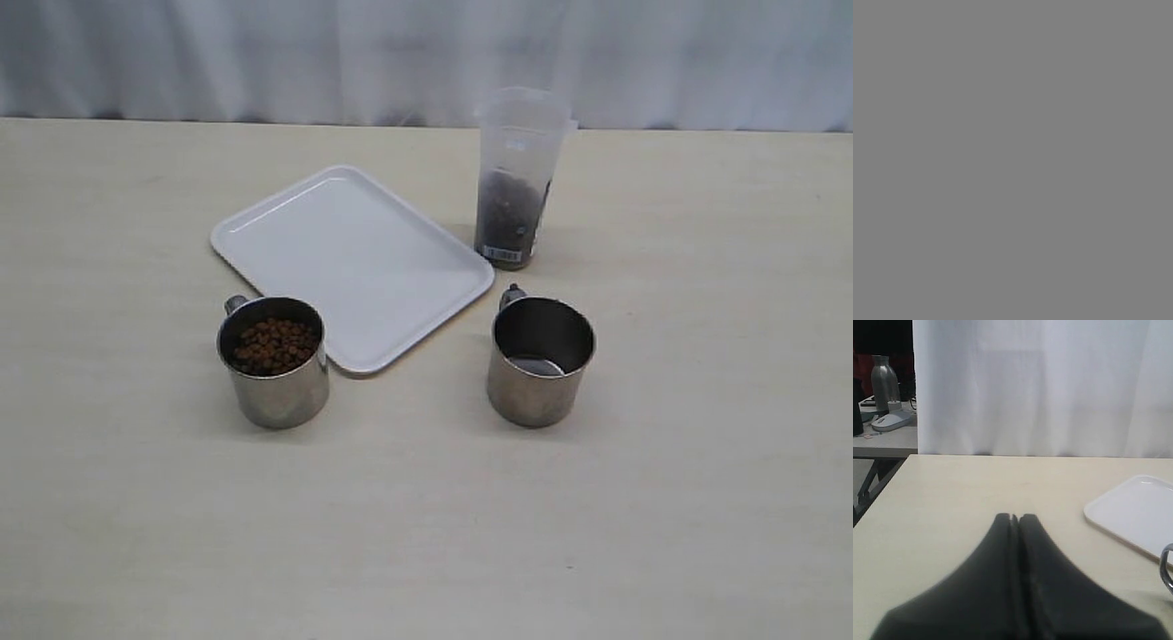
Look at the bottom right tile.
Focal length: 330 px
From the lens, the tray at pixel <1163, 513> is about 52.1 centimetres away.
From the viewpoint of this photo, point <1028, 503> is 55.5 centimetres away.
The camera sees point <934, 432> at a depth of 71.9 centimetres.
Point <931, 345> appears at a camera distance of 62.4 centimetres.
